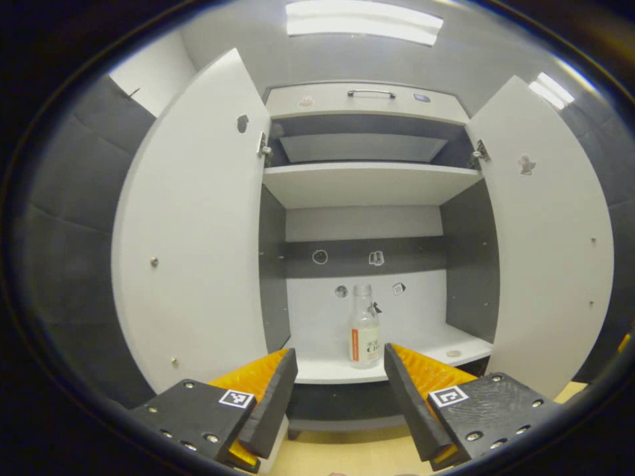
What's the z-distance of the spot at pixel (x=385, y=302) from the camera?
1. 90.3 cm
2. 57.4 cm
2
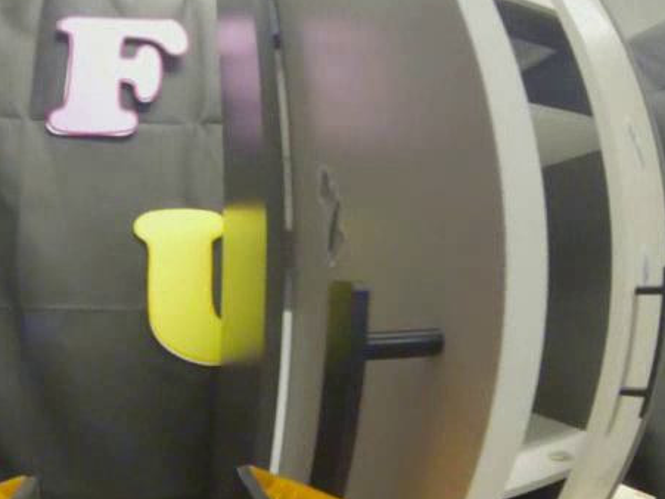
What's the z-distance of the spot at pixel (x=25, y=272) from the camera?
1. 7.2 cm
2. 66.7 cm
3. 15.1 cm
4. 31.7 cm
2
